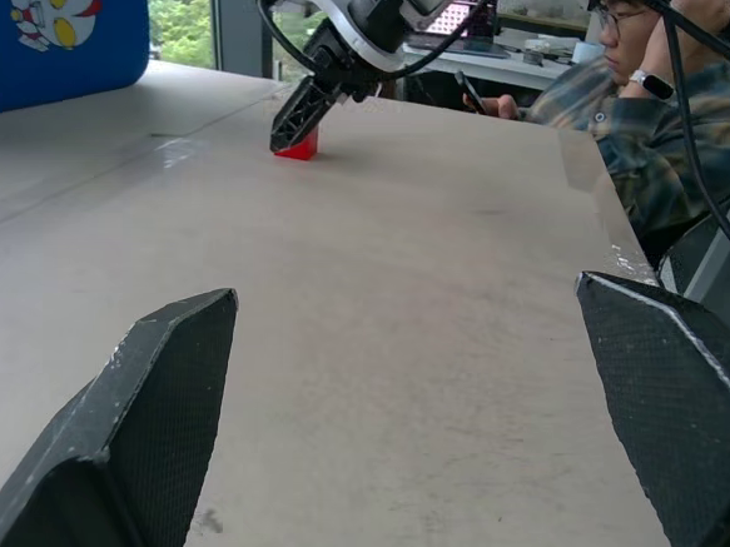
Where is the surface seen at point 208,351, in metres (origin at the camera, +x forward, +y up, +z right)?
(0.087, -0.014, -0.027)

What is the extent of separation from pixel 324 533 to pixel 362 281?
144 millimetres

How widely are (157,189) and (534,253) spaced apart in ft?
0.848

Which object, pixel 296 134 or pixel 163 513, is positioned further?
pixel 296 134

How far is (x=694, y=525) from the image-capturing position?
6.7cm

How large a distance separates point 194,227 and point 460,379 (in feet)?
0.610

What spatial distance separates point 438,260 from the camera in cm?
29.8

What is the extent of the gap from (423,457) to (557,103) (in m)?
1.100

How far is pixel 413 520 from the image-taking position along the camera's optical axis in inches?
6.18

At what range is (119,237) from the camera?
28.6 centimetres

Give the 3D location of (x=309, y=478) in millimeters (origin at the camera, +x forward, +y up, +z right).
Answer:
(168, -70, -19)

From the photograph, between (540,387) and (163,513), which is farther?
(540,387)

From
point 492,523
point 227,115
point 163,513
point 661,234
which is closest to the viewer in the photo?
point 163,513

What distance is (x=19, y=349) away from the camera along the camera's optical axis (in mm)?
210

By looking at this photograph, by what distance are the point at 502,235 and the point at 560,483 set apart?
0.193m

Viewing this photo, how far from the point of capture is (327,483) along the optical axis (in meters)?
0.167

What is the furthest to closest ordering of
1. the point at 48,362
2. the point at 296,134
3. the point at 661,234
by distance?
the point at 661,234
the point at 296,134
the point at 48,362

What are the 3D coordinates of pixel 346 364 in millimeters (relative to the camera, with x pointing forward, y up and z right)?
(218, -40, -8)

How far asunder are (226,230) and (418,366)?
0.153 m

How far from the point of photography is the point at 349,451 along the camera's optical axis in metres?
0.179

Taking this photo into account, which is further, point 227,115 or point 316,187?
point 227,115

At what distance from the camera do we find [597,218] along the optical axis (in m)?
0.381

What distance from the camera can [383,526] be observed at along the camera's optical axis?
15.5cm
